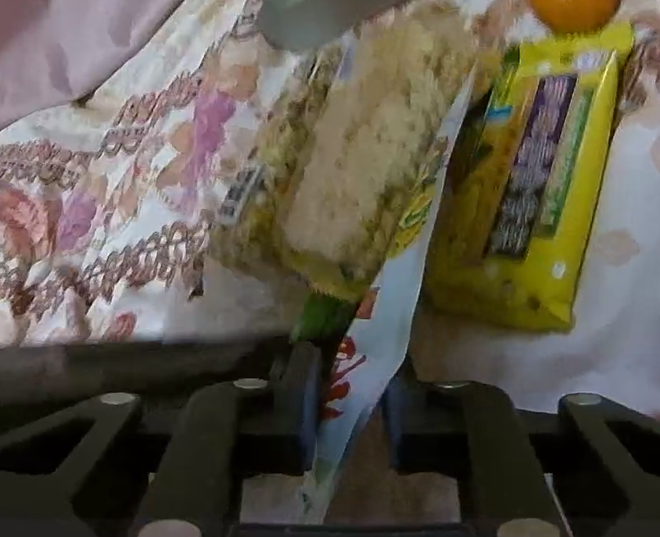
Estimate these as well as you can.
(1) From this vantage point, how far off is the surface at <236, 71>?
Solution: 38.6 cm
(2) In this image, which is closer: the surface at <562, 248> or the surface at <230, 225>?
Solution: the surface at <562, 248>
(3) What is the depth value of the surface at <59, 304>?
Solution: 55.4 cm
(4) Give the depth of the surface at <218, 172> relative to the camera.
Solution: 36.5 cm
